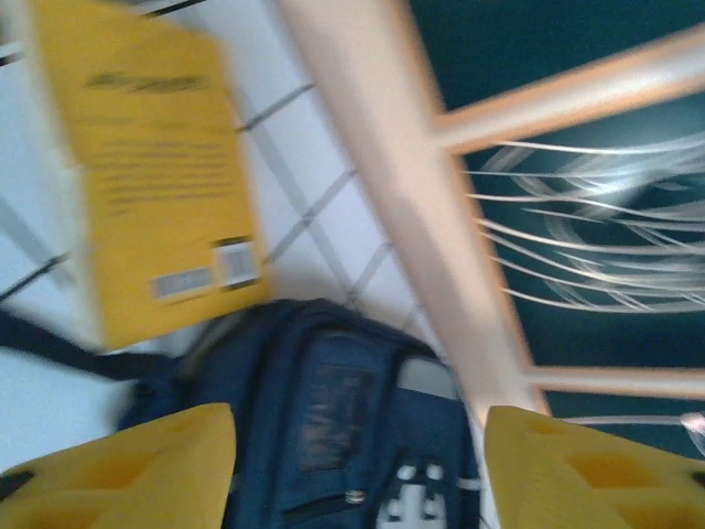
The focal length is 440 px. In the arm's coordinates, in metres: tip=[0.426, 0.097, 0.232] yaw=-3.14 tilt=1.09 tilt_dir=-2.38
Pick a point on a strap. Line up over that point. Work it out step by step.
Strap: at (20, 335)
Going straight down, the gripper lands at: (5, 383)
Error right in the picture ≈ 0.003 m
Error up in the picture ≈ 0.024 m
Picture right, in the arm's axes = (cos(yaw), sin(yaw)) = (cos(-3.14), sin(-3.14)) = (-1.000, -0.002)
Picture up, in the arm's axes = (-sin(yaw), cos(yaw)) = (0.002, -1.000)
Move = error right * picture right + error up * picture up = 0.003 * (-1.000, -0.002) + 0.024 * (0.002, -1.000) = (-0.003, -0.024) m
New position = tip + move = (0.426, 0.097) + (-0.003, -0.024) = (0.423, 0.073) m
Length of the move = sqrt((-0.003)^2 + (-0.024)^2) = 0.024 m
Lined up already (within 0.02 m)? 0.024 >= 0.02, so no
